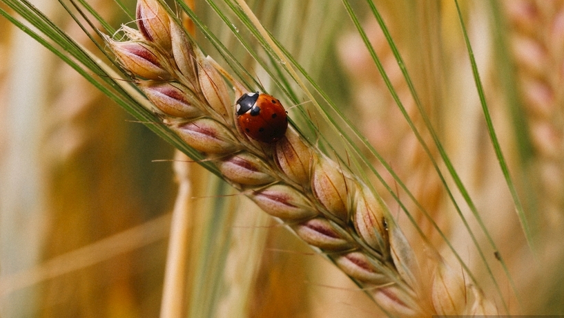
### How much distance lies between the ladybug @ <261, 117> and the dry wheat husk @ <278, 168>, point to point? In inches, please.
Straight line: 0.3 in.

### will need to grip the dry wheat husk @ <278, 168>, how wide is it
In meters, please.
Around 0.010 m, I'd say.

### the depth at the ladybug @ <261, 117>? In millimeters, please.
69 mm or so.

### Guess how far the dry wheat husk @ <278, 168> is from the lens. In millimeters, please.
Looks like 73 mm.

